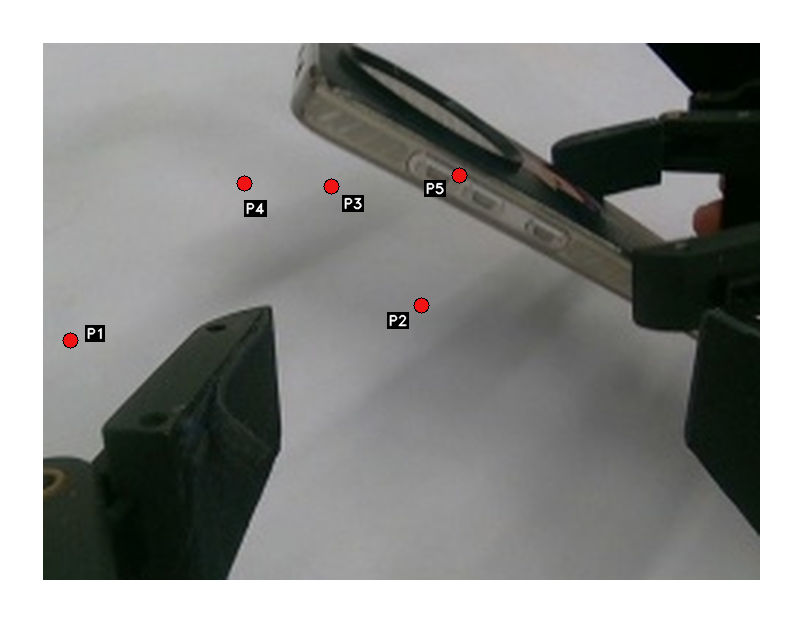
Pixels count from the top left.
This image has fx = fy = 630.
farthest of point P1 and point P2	point P2
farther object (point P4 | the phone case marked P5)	point P4
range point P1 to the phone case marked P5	12.1 cm
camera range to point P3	25.7 cm
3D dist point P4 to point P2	8.1 cm
